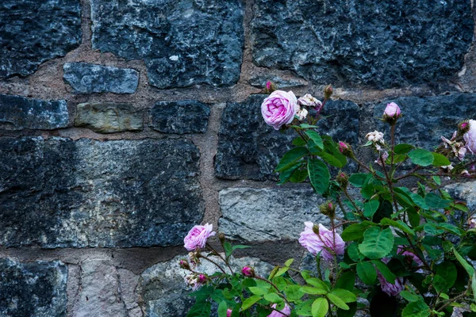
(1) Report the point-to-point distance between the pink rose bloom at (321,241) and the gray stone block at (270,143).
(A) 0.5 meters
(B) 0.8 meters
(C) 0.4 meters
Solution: C
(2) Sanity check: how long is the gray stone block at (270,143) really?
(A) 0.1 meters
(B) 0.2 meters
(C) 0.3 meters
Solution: C
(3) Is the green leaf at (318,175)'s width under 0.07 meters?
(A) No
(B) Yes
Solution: B
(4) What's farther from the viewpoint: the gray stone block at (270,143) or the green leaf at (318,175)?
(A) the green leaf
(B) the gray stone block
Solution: B
